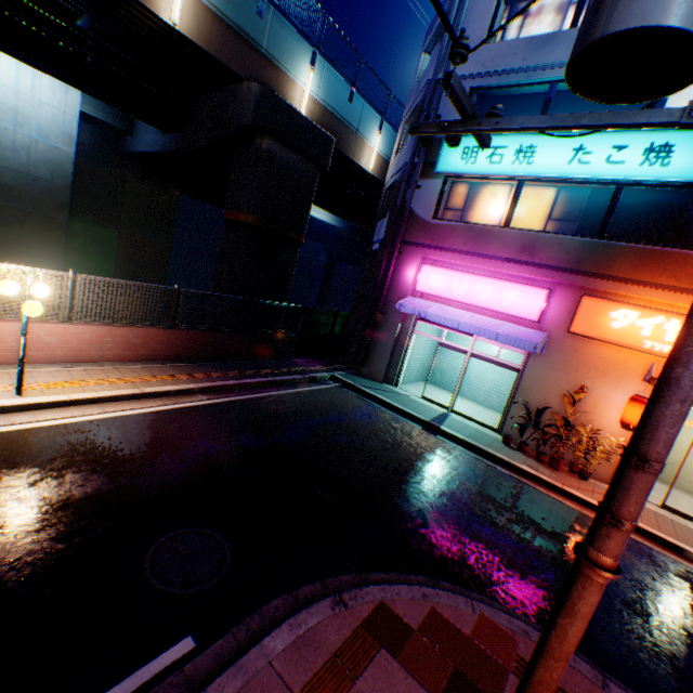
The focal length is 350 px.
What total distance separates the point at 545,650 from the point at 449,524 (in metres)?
4.38

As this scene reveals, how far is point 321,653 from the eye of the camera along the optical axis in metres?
3.62

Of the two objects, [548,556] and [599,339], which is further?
[599,339]

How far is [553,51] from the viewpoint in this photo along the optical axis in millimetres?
10828

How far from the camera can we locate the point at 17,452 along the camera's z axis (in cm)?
556

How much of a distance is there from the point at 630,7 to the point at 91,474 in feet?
25.6

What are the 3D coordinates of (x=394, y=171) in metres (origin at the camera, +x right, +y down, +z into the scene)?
(2.18, -7.89, 15.64)

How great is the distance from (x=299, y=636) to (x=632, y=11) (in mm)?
5779

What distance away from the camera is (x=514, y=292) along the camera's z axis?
1153cm

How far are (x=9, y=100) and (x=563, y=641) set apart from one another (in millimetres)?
22209

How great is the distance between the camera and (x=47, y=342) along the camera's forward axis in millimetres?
8094

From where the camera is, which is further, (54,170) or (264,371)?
(54,170)

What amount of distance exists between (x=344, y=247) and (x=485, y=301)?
3899cm

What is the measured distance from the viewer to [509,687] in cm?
380

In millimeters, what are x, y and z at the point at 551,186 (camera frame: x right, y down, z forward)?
(6745, -5250, 11391)

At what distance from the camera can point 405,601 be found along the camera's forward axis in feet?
14.8

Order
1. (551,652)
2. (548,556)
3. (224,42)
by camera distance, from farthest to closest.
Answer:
(224,42) > (548,556) > (551,652)

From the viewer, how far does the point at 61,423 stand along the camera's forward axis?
656 centimetres

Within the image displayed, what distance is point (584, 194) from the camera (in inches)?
428

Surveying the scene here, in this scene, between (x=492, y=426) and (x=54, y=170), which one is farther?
(x=54, y=170)

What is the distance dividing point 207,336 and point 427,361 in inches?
392

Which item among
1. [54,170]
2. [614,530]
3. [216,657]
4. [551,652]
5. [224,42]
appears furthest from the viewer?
[54,170]

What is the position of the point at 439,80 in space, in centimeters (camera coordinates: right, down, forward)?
(349, -1003, 1307)
